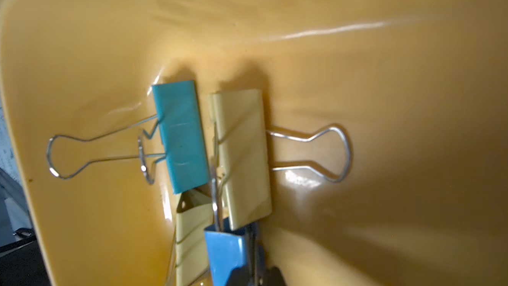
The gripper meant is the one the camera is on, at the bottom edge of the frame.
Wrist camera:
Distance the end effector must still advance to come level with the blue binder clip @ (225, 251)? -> 1.1cm
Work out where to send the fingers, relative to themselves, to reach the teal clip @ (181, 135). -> left: 3.7cm, up: 3.3cm and forward: 4.5cm
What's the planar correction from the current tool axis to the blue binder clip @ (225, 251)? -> left: 1.4cm and up: 0.2cm
